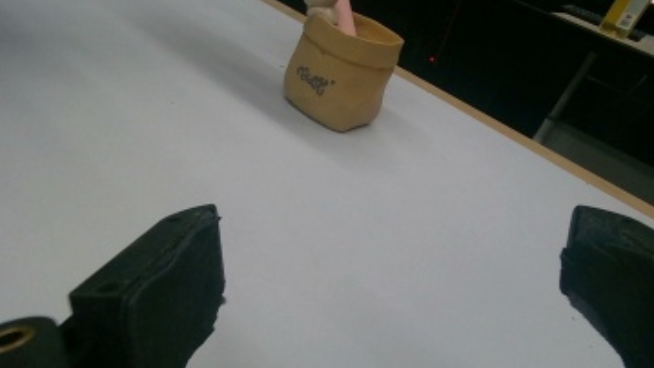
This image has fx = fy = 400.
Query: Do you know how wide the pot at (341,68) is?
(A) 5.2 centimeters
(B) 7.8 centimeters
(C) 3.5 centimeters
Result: B
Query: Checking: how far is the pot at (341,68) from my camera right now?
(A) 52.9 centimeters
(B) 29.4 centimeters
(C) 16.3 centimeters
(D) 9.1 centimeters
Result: B
